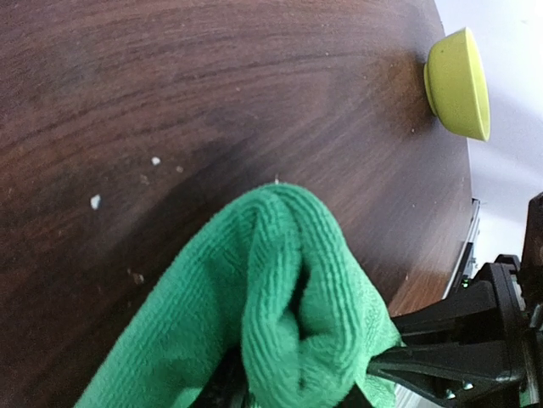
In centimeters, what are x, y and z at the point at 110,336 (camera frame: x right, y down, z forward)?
(-5.1, 3.7, 7.0)

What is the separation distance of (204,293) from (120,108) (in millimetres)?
57

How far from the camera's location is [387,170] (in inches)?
6.86

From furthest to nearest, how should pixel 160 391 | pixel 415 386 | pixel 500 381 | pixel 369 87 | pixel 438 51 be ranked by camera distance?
pixel 438 51, pixel 369 87, pixel 415 386, pixel 500 381, pixel 160 391

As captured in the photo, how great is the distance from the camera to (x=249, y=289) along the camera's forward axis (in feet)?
0.224

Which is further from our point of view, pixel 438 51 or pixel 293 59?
pixel 438 51

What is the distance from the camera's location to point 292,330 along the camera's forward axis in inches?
2.54

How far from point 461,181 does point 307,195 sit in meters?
0.361

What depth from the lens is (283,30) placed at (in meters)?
0.108

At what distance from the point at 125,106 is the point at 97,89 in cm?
1.0

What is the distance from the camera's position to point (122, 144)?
71mm

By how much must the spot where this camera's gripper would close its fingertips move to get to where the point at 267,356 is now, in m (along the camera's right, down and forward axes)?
(-0.004, -0.021, -0.035)

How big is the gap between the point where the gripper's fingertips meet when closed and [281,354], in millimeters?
40

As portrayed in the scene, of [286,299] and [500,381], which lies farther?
[500,381]

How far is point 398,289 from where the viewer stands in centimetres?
20.3

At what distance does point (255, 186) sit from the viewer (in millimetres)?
105

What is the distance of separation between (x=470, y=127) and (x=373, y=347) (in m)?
0.203

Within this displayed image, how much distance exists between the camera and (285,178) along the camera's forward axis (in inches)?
4.49

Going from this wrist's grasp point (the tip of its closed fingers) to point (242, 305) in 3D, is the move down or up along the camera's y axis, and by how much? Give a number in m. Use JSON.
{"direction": "up", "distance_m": 0.027}

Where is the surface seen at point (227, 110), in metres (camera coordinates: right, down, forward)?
(-0.018, -0.035, 0.094)

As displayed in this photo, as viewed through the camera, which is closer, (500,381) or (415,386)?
(500,381)

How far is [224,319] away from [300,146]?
7.7 centimetres

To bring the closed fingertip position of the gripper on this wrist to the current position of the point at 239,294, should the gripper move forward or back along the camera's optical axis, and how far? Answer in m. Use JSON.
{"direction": "back", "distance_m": 0.017}

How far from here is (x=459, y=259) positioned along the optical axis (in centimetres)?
36.9

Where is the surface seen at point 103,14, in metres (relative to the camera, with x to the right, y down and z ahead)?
(-0.052, -0.059, 0.060)

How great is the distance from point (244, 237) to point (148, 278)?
0.034 meters

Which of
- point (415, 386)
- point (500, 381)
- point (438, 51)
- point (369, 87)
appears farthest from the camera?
point (438, 51)
